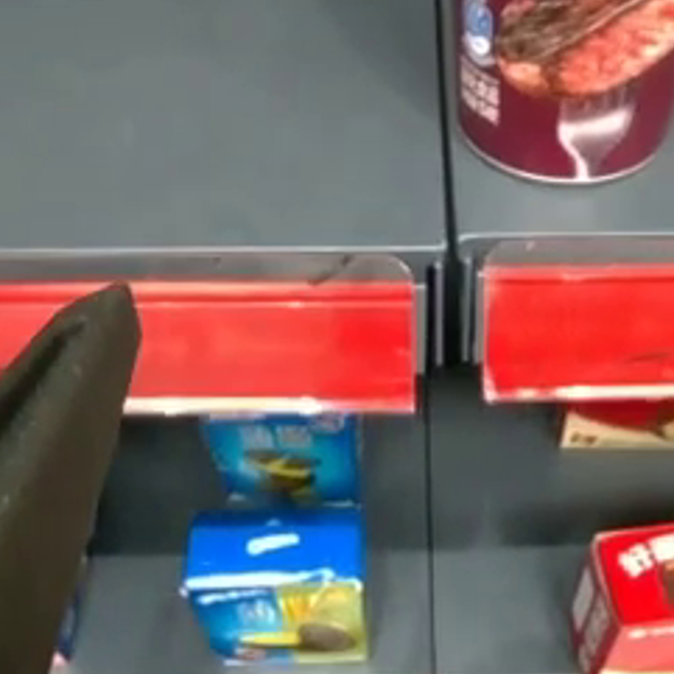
Query: How wide is the blue box @ x=275, y=560, for grasping purposes? (Unit: inches) Don't use digits.
Result: Four inches.
Query: Along the viewing direction, how far away is the blue box @ x=275, y=560? (Unit: inches) Don't use digits.
Result: Twenty inches.
